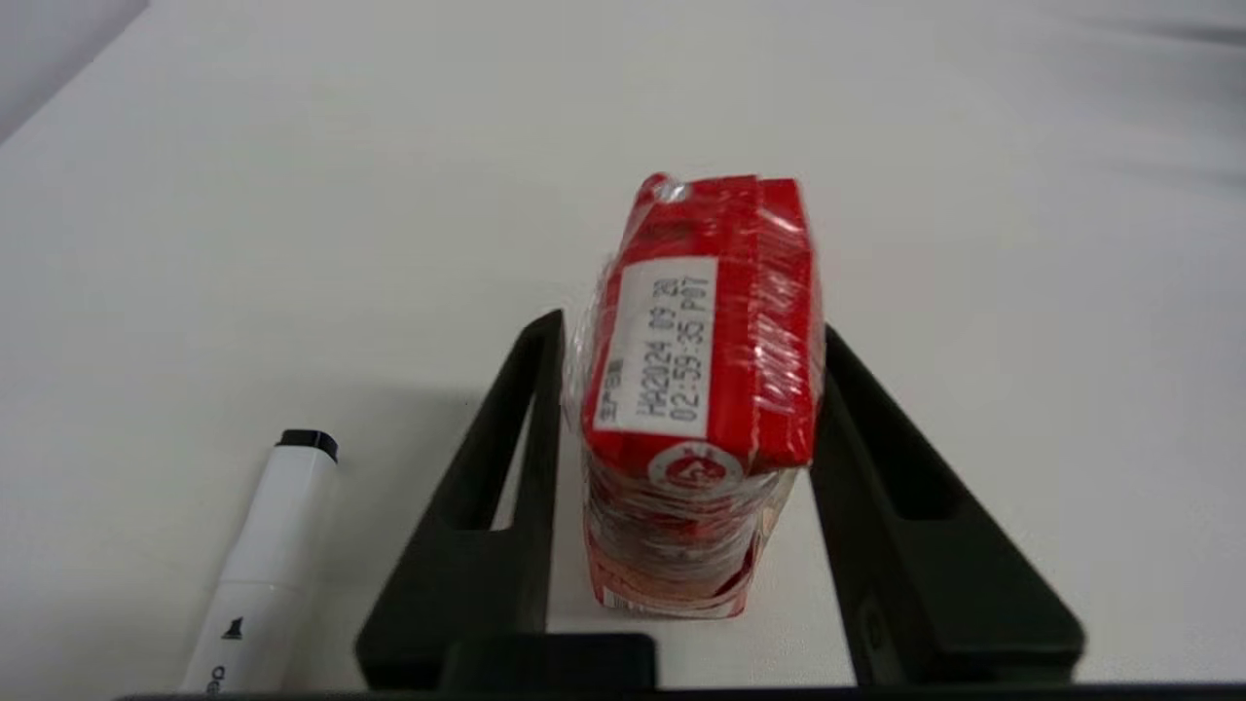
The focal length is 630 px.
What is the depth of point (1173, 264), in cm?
20.8
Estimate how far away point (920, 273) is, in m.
0.202
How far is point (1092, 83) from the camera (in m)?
0.265
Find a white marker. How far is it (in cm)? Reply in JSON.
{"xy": [259, 574], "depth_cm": 13.3}
